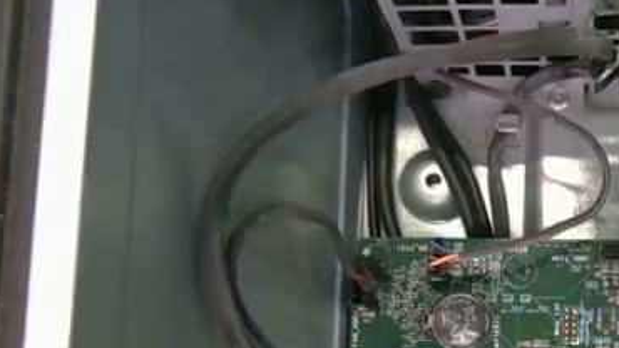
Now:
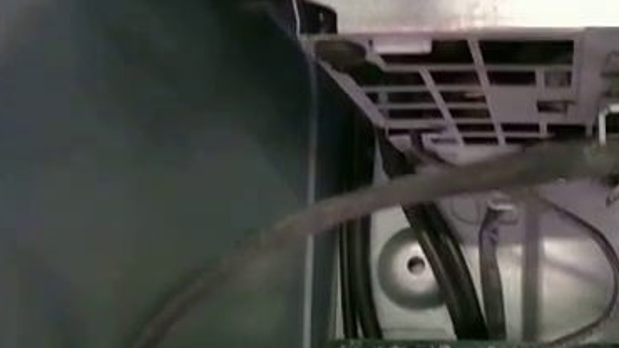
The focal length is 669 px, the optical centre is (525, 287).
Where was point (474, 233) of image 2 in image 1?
[483, 154]
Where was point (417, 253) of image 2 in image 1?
[434, 170]
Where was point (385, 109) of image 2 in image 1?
[412, 32]
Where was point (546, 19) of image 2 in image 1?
out of view
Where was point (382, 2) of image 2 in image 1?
out of view
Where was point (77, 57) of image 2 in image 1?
out of view
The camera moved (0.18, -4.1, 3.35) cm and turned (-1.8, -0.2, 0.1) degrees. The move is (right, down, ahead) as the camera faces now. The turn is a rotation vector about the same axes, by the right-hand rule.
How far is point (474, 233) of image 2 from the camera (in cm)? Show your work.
Match in image 1: (483, 154)
Lens distortion: small
With the camera's turn undone = (483, 154) rotated by (1.8, 0.2, -0.1) degrees = (485, 132)
Parallax in y = 132 - 233 = -101 px
Pixels from centre = 132 - 287 = -155 px
Depth = (focal length · move down - pixels from centre · move ahead) / parallax = (669 · (-4.1) - (-155) · 3.35) / (-101) = (-2742.9 - (-519.25)) / (-101) = -2223.65 / (-101) = 22.0 cm
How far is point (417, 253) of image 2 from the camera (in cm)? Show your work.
Match in image 1: (434, 170)
Lens distortion: small
With the camera's turn undone = (434, 170) rotated by (1.8, 0.2, -0.1) degrees = (436, 148)
Parallax in y = 148 - 253 = -105 px
Pixels from centre = 148 - 287 = -139 px
Depth = (focal length · move down - pixels from centre · move ahead) / parallax = (669 · (-4.1) - (-139) · 3.35) / (-105) = (-2742.9 - (-465.65)) / (-105) = -2277.25 / (-105) = 21.7 cm
